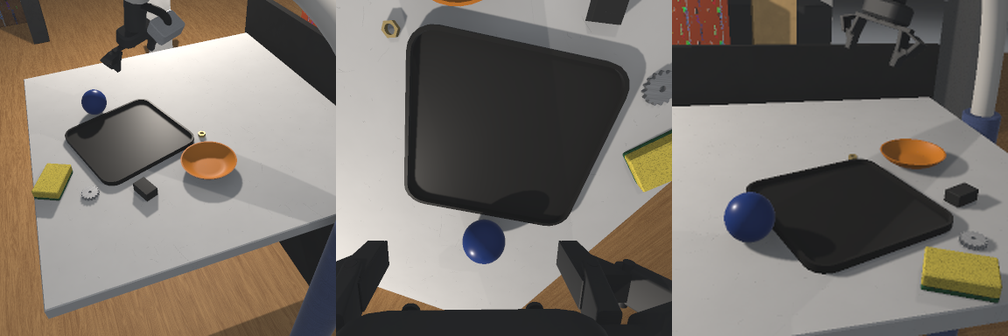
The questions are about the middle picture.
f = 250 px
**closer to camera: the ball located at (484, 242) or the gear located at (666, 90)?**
gear

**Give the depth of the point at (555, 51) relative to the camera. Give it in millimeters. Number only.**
269

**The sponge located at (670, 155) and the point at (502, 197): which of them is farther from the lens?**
point at (502, 197)

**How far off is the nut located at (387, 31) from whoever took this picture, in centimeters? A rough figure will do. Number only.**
26

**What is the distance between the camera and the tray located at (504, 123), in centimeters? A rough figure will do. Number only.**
32

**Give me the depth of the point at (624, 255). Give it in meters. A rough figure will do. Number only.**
1.51

